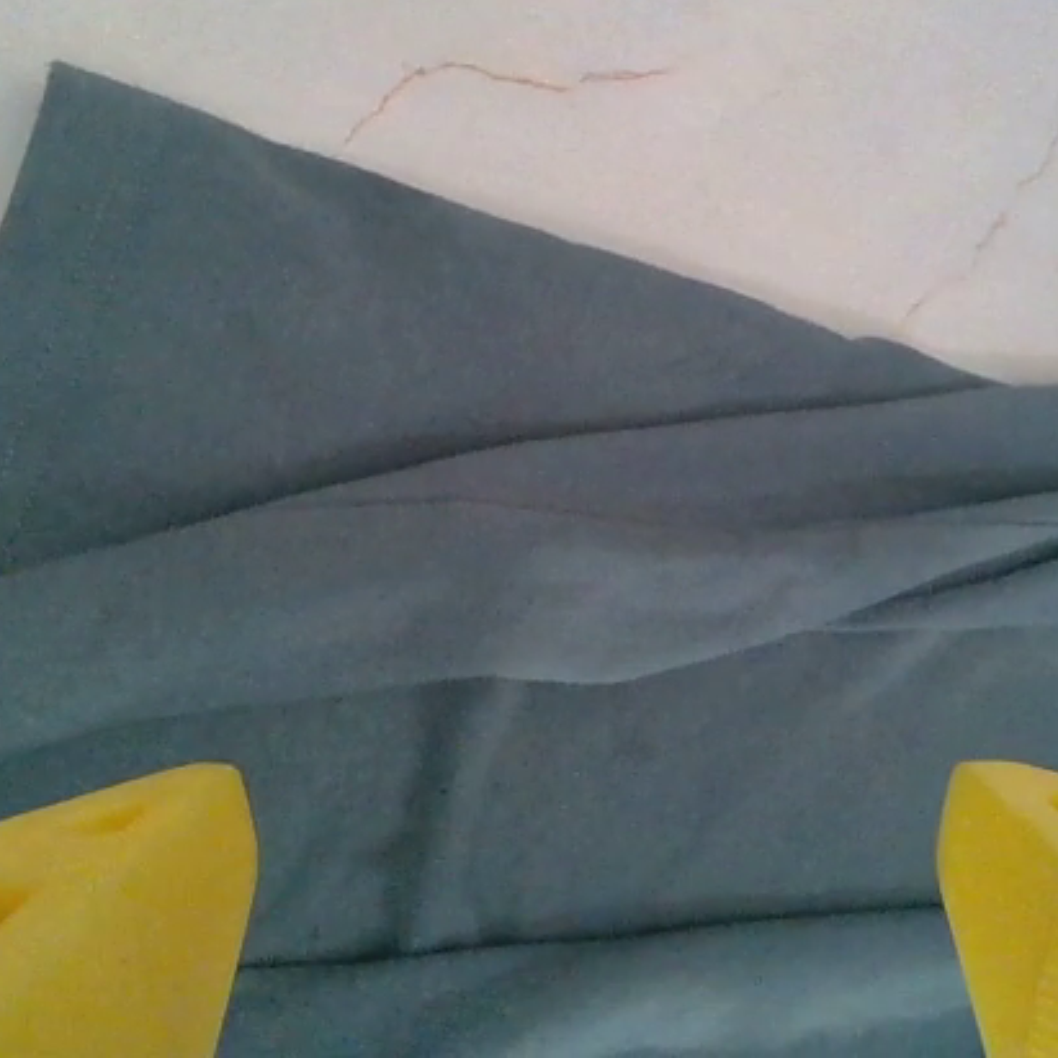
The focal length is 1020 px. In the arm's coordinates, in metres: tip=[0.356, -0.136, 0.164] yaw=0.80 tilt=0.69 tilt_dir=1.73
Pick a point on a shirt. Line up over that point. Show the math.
Shirt: pixel (529, 570)
Spot straight below the gripper: (312, 653)
Gap right in the image ≈ 0.046 m
Gap up in the image ≈ 0.017 m
Image right, in the arm's axes = (cos(yaw), sin(yaw)) = (cos(0.80), sin(0.80)) = (0.697, 0.717)
Image up, in the arm's axes = (-sin(yaw), cos(yaw)) = (-0.717, 0.697)
Move = gap right × image right + gap up × image up = 0.046 × (0.697, 0.717) + 0.017 × (-0.717, 0.697) = (0.020, 0.045) m
New position = tip + move = (0.356, -0.136) + (0.020, 0.045) = (0.376, -0.091) m
Distance to move = √(0.020² + 0.045²) = 0.049 m
Lined up to begin with (within 0.02 m)? 0.049 ≥ 0.02, so no
